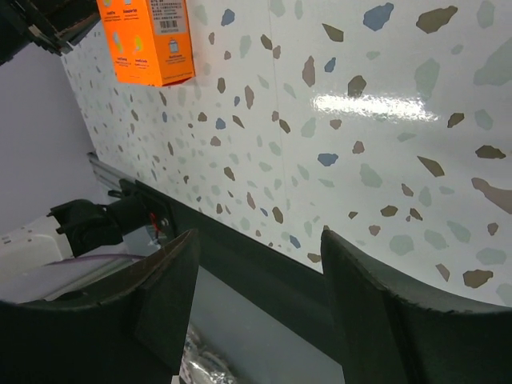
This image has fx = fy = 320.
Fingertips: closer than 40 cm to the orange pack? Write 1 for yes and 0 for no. 1
